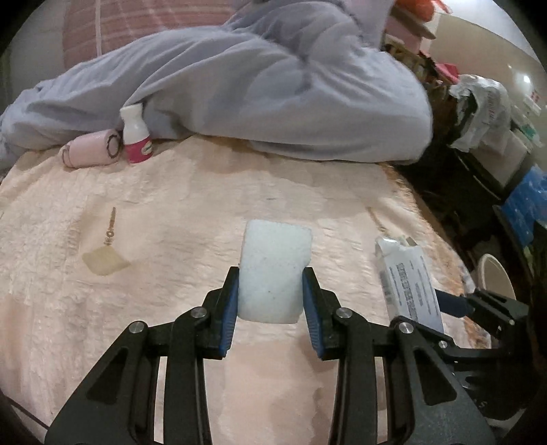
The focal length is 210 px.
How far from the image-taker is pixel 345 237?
266 millimetres

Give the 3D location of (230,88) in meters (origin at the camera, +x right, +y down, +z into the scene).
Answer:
(-0.058, -0.191, 0.252)

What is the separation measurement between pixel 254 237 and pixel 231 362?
0.133m

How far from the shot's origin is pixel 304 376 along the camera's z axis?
0.157 meters

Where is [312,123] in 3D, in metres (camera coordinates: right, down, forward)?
(0.057, -0.135, 0.259)

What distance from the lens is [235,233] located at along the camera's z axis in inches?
10.10

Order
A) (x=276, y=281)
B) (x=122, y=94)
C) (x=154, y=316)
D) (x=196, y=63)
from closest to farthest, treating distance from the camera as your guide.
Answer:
(x=276, y=281) < (x=154, y=316) < (x=196, y=63) < (x=122, y=94)

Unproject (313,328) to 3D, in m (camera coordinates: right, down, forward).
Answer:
(0.018, 0.046, 0.081)

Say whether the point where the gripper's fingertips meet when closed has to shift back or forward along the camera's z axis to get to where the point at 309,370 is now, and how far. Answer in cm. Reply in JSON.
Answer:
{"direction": "forward", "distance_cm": 3.0}

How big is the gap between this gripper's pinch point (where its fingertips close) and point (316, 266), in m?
0.122

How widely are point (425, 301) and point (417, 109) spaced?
1.028ft

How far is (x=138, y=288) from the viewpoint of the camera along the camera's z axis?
19.2 centimetres

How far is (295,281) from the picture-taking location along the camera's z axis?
0.110 metres

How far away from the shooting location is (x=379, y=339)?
0.205 ft

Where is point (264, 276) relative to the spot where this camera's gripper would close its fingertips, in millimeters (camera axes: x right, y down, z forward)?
(-3, -7, -22)

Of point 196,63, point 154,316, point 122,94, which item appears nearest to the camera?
point 154,316

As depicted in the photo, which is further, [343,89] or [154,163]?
[154,163]

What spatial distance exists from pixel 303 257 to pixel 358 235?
18.4 centimetres

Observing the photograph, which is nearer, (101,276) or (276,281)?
(276,281)

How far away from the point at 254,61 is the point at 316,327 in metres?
0.316

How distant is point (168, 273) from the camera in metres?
0.211

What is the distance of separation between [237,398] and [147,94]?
409 millimetres

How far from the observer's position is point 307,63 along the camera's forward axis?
236 mm

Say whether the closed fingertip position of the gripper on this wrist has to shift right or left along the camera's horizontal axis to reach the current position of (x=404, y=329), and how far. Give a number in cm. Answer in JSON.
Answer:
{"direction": "right", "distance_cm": 5.2}

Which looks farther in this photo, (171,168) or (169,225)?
(171,168)

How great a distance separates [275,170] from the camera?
0.329 meters

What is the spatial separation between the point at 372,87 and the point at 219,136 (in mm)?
250
